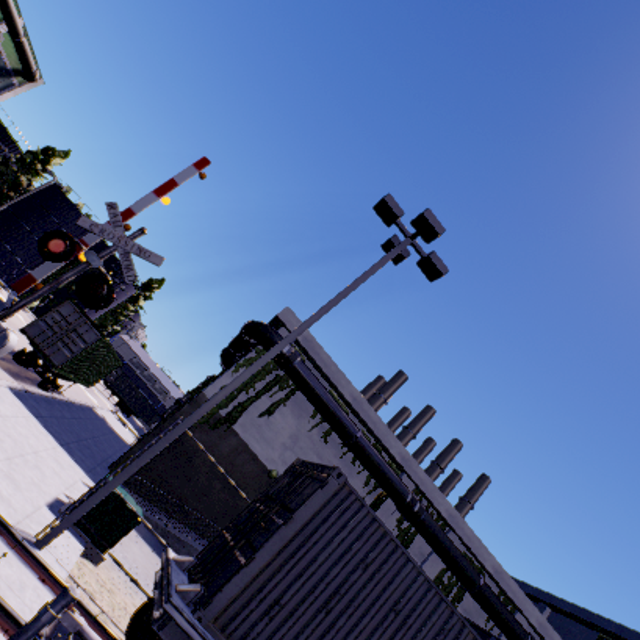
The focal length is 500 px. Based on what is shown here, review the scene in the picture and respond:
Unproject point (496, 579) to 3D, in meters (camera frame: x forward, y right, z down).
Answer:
(25.91, 9.51, 13.81)

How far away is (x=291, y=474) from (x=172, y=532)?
1307cm

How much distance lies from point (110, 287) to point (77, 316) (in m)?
13.1

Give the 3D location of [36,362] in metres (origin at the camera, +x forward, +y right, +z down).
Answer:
(25.31, -13.24, 2.00)

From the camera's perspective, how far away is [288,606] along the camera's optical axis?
7.09 m

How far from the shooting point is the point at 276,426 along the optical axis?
82.8 ft

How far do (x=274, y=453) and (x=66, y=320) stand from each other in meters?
11.1

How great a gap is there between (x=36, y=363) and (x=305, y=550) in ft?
73.2

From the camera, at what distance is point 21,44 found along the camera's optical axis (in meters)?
44.1

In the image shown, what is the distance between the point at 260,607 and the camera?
275 inches

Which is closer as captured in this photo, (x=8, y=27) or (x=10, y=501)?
(x=10, y=501)

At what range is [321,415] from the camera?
2477 centimetres

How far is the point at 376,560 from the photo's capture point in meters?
7.54

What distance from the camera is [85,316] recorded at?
2337cm

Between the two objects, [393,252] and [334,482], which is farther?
[393,252]

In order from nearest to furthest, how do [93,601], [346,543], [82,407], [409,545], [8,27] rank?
[346,543], [93,601], [409,545], [82,407], [8,27]

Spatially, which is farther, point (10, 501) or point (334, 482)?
point (10, 501)

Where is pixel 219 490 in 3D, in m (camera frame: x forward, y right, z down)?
(23.96, -4.49, 7.93)

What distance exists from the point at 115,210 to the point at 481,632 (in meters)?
19.9

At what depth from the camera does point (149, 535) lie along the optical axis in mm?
19070

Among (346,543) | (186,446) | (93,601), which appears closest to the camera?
(346,543)

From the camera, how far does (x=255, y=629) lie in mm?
6894

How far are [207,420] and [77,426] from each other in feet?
19.5
